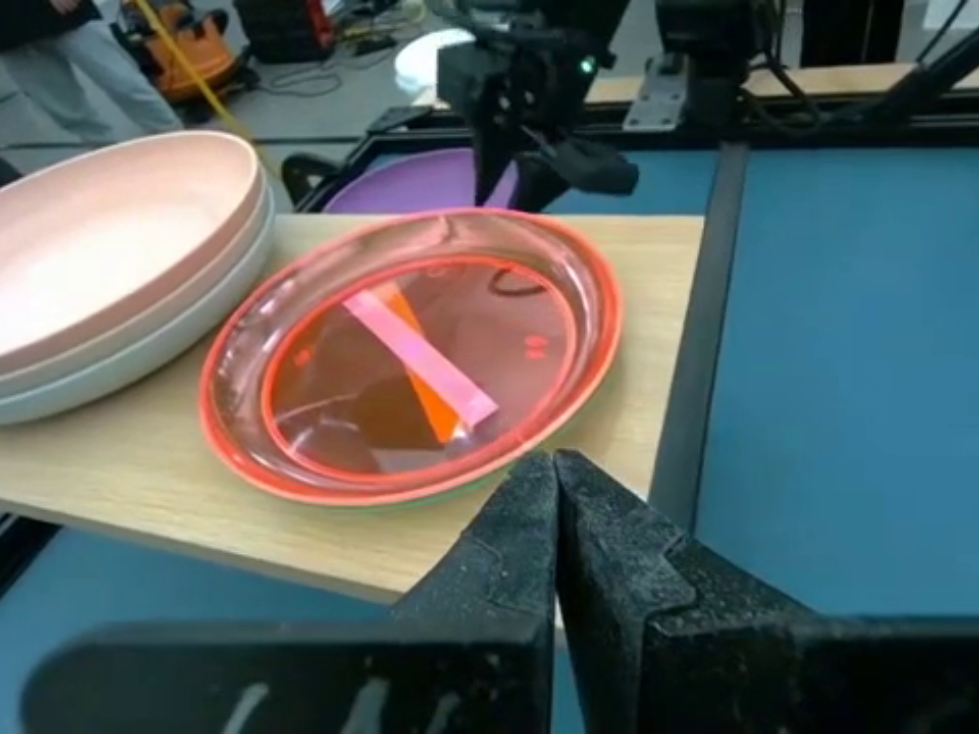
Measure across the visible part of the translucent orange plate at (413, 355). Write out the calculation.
Real size ≈ 15.0 cm
Opposite edges: (205, 427), (617, 289)
Size in pixels = sqrt((617 - 205)^2 + (427 - 289)^2) = 434 px
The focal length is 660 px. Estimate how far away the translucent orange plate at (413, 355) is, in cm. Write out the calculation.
Distance from the camera = focal length * real size / size in pixels = 660 * 15.0 / 434 = 22.8 cm
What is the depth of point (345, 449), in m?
0.221
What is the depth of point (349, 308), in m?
0.275
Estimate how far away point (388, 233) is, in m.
0.292
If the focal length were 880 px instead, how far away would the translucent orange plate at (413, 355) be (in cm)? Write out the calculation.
Distance from the camera = focal length * real size / size in pixels = 880 * 15.0 / 434 = 30.4 cm
